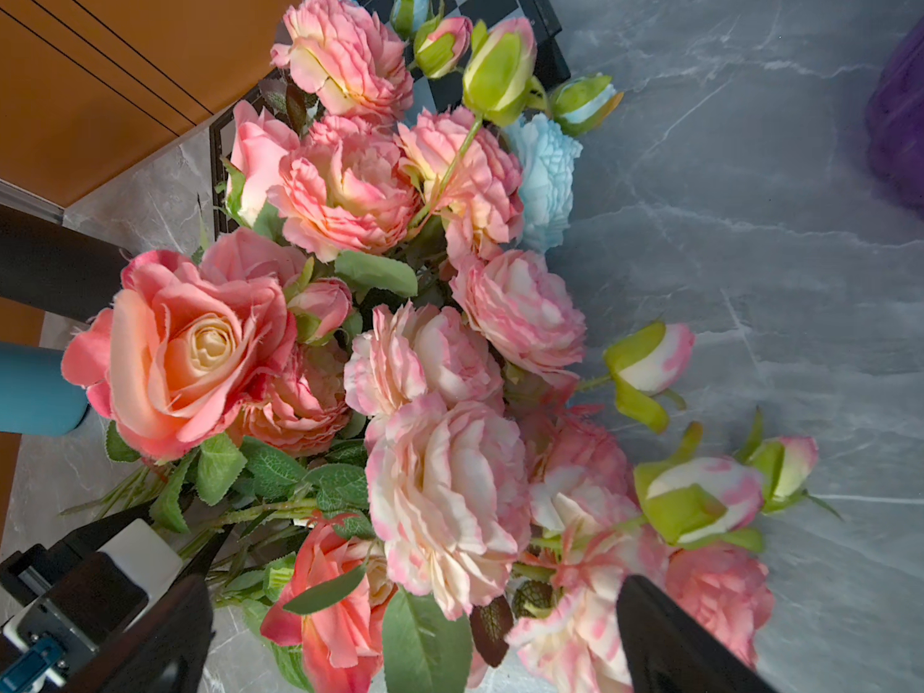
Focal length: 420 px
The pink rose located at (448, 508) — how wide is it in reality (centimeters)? About 5.9 centimeters across.
